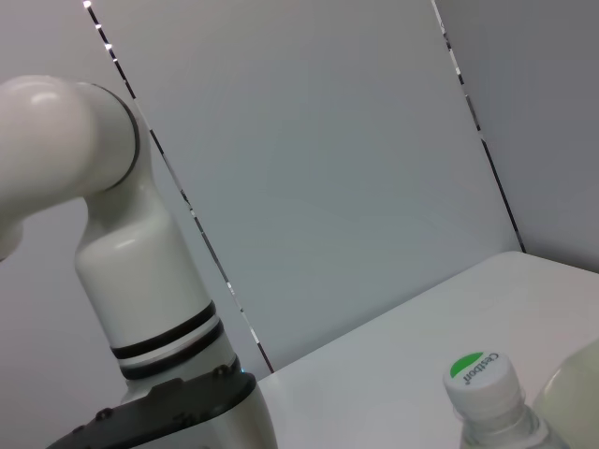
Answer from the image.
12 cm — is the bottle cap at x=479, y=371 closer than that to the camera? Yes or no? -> No.
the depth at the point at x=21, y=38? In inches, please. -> 26.2 in from the camera.
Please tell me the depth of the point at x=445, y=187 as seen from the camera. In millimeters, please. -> 798 mm.
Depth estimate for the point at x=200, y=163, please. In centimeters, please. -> 72.9 cm or so.
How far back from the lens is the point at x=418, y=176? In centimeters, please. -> Its depth is about 78.8 cm.
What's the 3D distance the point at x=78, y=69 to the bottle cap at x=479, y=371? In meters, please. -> Close to 0.606 m.
